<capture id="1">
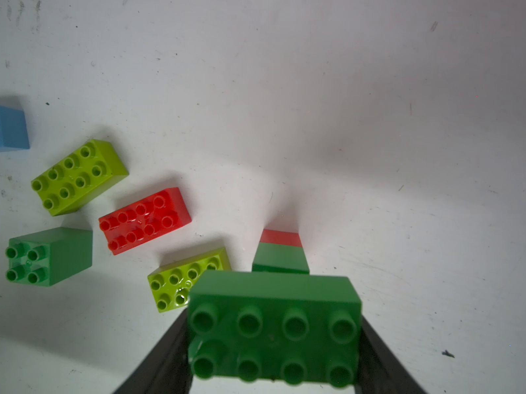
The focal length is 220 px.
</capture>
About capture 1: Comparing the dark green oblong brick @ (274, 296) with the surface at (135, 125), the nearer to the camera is the dark green oblong brick @ (274, 296).
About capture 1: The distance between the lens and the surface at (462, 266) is 0.19 m.
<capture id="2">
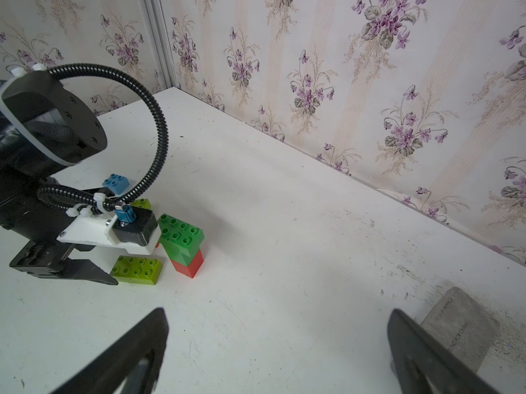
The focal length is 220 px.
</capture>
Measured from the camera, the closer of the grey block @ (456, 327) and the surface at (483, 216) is the grey block @ (456, 327).
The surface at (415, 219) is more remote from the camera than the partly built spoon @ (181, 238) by 0.16 m.
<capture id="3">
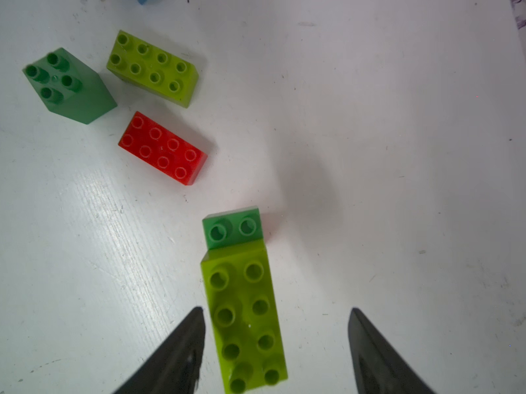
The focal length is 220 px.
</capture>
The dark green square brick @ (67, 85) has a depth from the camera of 0.17 m.
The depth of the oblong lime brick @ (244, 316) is 0.11 m.
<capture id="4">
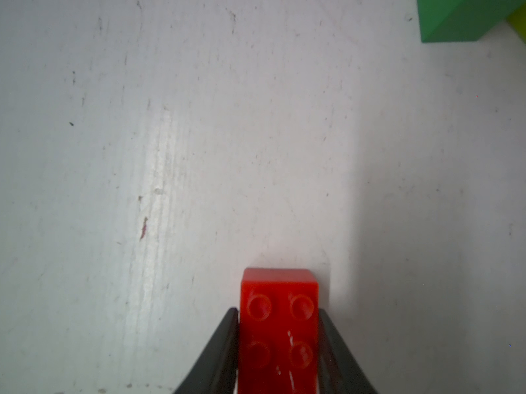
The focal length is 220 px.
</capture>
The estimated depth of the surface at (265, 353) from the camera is 0.08 m.
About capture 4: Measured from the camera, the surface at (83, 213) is 0.11 m away.
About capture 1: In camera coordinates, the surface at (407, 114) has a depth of 0.18 m.
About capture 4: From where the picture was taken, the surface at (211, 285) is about 0.11 m away.
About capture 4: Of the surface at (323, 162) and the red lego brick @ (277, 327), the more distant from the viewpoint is the surface at (323, 162).
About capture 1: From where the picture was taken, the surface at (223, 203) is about 0.20 m away.
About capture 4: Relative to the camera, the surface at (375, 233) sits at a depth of 0.11 m.
